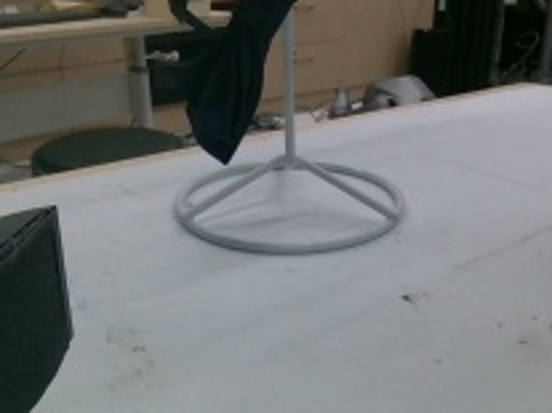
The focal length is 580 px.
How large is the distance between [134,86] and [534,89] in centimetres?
156.3

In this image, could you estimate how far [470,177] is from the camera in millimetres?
395

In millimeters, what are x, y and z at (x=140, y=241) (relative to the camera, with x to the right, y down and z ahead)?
(-73, 18, 312)

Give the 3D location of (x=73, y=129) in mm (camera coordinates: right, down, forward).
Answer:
(-674, -258, 1936)

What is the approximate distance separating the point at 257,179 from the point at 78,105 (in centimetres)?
167.5

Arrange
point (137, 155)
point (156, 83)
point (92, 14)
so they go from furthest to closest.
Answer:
point (156, 83), point (92, 14), point (137, 155)

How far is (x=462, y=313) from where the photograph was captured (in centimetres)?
24.2

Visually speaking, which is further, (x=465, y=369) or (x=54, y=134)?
(x=54, y=134)

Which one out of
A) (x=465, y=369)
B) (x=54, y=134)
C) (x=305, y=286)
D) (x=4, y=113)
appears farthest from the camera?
(x=54, y=134)

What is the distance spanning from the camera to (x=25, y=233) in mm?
82

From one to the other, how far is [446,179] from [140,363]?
25.4cm

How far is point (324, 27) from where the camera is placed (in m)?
2.998

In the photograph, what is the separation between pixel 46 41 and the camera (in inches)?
52.97

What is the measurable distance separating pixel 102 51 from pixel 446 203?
2.312 meters

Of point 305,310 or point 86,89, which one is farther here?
point 86,89

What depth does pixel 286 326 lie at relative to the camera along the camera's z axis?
23.6 centimetres

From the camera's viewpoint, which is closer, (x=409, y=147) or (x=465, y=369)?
(x=465, y=369)

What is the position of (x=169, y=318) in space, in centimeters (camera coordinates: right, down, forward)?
(-4.4, 4.6, 24.2)

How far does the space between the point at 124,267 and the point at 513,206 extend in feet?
0.751

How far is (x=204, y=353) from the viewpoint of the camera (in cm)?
22.0

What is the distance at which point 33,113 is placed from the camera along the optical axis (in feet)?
5.926

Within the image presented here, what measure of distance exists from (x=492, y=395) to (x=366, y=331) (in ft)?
0.176

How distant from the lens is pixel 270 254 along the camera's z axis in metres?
0.294
